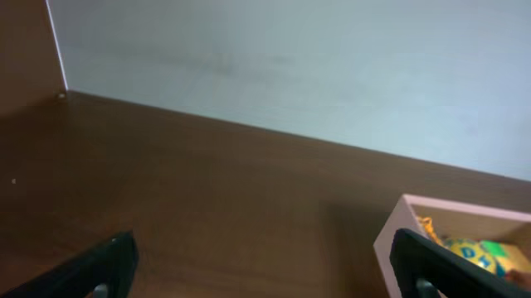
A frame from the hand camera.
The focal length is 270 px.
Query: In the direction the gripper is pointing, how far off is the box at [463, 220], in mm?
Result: 213 millimetres more.
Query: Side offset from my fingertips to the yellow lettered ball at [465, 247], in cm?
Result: 25.4 centimetres right, more or less.
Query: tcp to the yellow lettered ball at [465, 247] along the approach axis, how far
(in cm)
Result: 17.9 centimetres or so.
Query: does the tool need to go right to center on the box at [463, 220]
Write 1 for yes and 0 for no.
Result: 1
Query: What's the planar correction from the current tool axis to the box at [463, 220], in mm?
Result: The gripper should go 267 millimetres right and 174 millimetres down.
